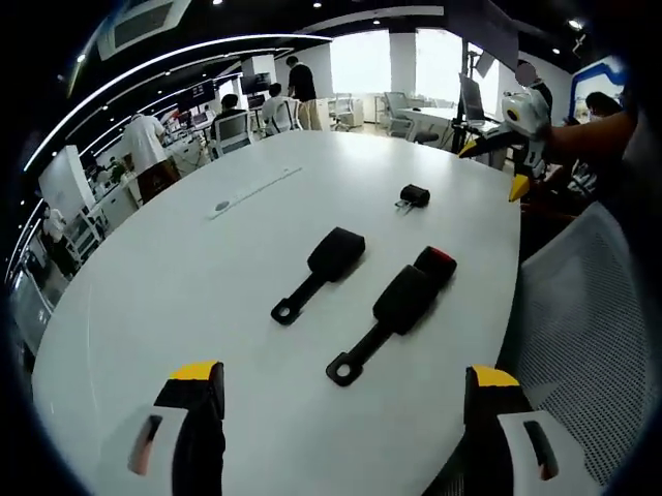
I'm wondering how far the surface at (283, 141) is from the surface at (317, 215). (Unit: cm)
Looks like 68.5 cm.
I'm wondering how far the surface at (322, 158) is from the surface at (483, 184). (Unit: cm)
Looks like 47.4 cm.
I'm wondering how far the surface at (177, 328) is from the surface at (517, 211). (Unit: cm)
Looks like 69.6 cm.
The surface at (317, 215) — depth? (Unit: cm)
Roughly 38.7 cm.
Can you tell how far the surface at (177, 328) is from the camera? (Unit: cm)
The camera is 23.5 cm from the surface at (177, 328).
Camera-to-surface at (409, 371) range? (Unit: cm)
Approximately 19.2 cm.
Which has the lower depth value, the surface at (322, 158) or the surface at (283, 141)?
The surface at (322, 158) is closer.
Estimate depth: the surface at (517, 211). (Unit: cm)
Estimated at 37.9 cm.
